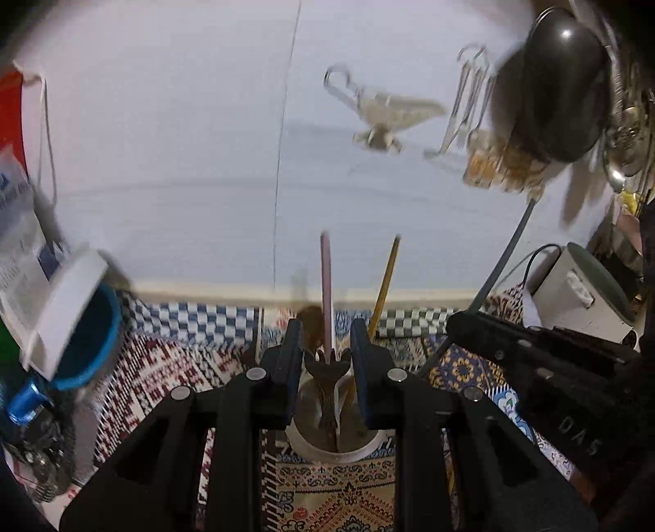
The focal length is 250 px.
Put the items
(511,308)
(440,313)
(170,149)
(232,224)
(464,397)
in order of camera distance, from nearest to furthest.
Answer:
(464,397) < (170,149) < (232,224) < (511,308) < (440,313)

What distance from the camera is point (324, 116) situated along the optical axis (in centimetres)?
21.1

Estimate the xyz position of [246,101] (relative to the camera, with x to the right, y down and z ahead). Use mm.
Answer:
(-76, -152, 191)

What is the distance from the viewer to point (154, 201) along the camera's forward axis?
237 mm

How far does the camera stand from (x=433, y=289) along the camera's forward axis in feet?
1.29

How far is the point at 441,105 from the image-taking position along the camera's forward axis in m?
0.21

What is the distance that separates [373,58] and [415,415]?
0.26 m

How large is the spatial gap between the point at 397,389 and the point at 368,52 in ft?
0.84

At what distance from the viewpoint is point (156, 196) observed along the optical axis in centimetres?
23.4

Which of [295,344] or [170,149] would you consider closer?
[295,344]

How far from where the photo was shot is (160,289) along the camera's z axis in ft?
1.02

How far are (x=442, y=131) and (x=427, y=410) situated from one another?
269 mm

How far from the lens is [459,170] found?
0.856ft

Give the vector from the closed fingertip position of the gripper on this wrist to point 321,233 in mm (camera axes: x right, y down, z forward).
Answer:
(-8, -71, 168)

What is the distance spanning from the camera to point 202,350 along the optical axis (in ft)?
0.98

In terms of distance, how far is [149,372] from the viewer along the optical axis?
249 millimetres

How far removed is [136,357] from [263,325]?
0.655 ft

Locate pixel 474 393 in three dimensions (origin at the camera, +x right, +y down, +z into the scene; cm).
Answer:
(4.9, 4.3, 6.5)

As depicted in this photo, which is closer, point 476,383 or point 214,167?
point 214,167

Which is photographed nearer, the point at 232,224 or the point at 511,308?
the point at 232,224

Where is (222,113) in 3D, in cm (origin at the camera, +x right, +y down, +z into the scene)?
(-10.0, -14.3, 19.3)

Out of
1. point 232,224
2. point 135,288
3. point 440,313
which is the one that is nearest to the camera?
point 232,224

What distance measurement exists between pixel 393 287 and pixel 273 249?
190mm

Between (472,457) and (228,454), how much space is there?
63 millimetres

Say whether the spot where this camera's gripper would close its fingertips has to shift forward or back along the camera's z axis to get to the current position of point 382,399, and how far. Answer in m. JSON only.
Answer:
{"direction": "back", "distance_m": 0.058}

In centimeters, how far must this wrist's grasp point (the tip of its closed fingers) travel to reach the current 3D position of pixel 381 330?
26.5

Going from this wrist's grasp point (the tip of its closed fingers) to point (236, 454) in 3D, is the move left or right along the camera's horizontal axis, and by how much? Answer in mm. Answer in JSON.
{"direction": "left", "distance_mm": 22}
